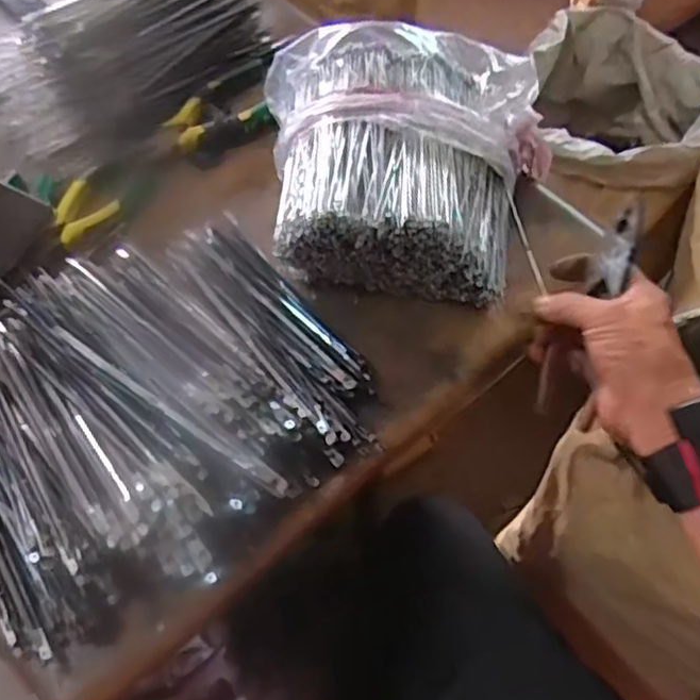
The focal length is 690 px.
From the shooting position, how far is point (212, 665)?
876 mm

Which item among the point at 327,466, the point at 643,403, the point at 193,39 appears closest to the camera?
the point at 643,403

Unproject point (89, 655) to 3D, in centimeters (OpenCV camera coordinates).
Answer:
(-15.9, 18.7, 41.4)

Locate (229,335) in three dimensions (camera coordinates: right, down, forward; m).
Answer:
(-0.083, -0.010, 0.478)

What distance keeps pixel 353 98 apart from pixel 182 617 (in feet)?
1.237

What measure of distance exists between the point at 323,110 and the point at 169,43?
232mm

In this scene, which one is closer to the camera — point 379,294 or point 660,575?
point 379,294

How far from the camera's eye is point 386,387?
48.5cm

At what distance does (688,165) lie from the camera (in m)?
0.820

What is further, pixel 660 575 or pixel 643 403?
pixel 660 575

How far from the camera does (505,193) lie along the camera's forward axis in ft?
1.751

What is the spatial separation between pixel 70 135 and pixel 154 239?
5.82 inches

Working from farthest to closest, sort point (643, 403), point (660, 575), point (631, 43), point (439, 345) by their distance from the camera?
point (631, 43) → point (660, 575) → point (439, 345) → point (643, 403)

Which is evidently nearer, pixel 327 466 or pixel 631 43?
pixel 327 466

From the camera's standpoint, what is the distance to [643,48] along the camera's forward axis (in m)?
1.017

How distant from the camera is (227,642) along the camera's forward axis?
932 mm

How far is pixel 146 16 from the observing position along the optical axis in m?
0.653

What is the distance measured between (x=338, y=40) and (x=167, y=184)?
0.604 feet

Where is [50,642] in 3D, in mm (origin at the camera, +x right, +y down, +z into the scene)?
(-183, 178, 413)

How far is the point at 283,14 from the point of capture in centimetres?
71.2

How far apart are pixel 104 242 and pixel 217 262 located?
0.333 ft

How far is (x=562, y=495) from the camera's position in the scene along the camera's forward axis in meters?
0.659

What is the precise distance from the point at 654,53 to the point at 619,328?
2.585ft
